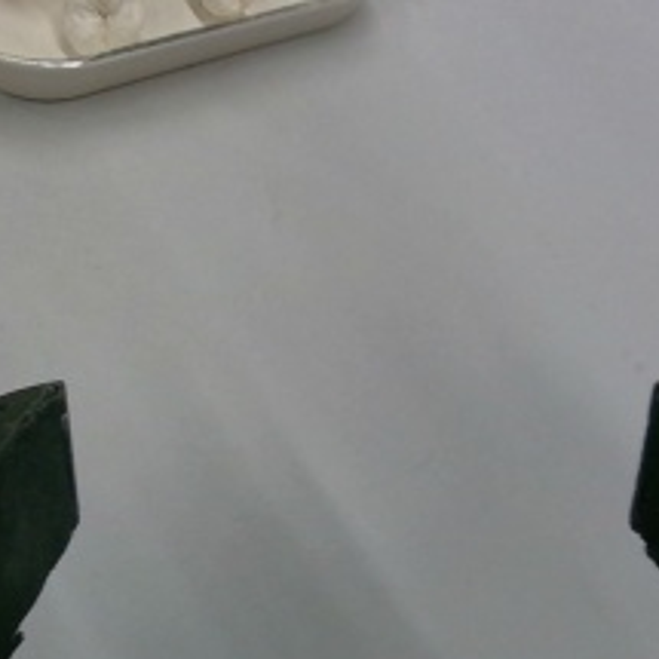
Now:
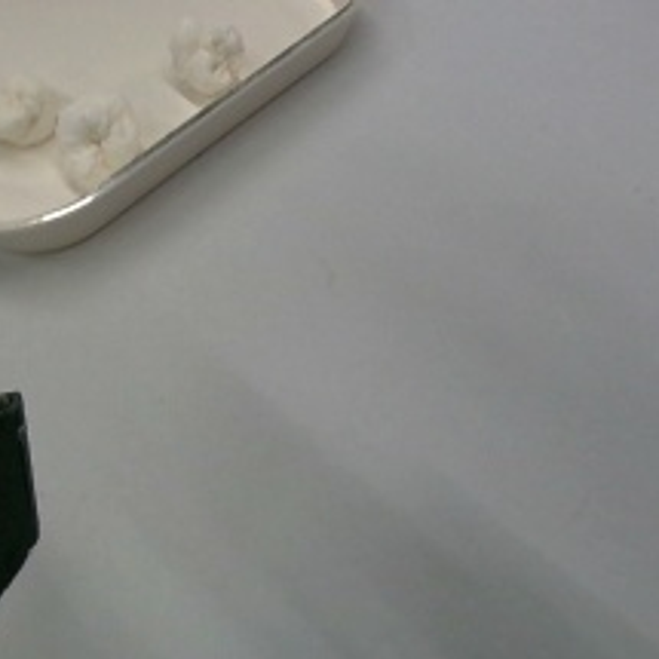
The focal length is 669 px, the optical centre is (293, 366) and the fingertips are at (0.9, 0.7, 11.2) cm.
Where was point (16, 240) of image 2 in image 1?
out of view
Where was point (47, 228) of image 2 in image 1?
[30, 73]
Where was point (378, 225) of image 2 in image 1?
[328, 185]
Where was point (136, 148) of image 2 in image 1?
[135, 36]
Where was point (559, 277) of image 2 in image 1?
[459, 277]
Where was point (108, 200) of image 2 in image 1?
[99, 71]
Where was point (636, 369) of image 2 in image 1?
[495, 366]
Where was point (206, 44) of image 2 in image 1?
out of view
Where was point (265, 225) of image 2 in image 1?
[230, 150]
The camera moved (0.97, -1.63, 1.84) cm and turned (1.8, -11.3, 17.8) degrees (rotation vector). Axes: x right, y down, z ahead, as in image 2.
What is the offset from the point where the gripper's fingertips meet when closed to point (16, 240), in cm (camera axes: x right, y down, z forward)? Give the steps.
Match in image 1: out of view, so can't triangulate
Depth: about 16.0 cm
Right of the camera = (x - centre x) * depth / focal length = (16 - 293) * 16.0 / 669 = -6.6 cm
Down from the camera = (y - centre y) * depth / focal length = (240 - 366) * 16.0 / 669 = -3.0 cm
From the fingertips = (right, down, depth) - fingertips = (-6.6, -3.0, 16.0) - (0.9, 0.7, 11.2) = (-7.5, -3.7, 4.8) cm
If I closed now, would that point be between the fingertips? no
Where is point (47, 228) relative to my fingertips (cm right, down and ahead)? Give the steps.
Match in image 1: (30, 73)
Lens distortion: small
Corrected for the turn = (30, 73) rotated by (-1.8, 11.3, -17.8) degrees = (107, 183)
Shift in x = 107 - 47 = 60 px
Pixels from centre = 107 - 293 = -186 px
Depth = (focal length * move right - pixels from centre * move ahead) / shift = (669 * 0.97 - (-186) * 1.84) / 60 = (648.93 - (-342.24)) / 60 = 991.17 / 60 = 16.5 cm
Right of the camera = (x - centre x) * depth / focal length = (47 - 293) * 16.5 / 669 = -6.1 cm
Down from the camera = (y - centre y) * depth / focal length = (228 - 366) * 16.5 / 669 = -3.4 cm
From the fingertips = (right, down, depth) - fingertips = (-6.1, -3.4, 16.5) - (0.9, 0.7, 11.2) = (-7.0, -4.1, 5.3) cm
If I closed now, would that point be between the fingertips? no
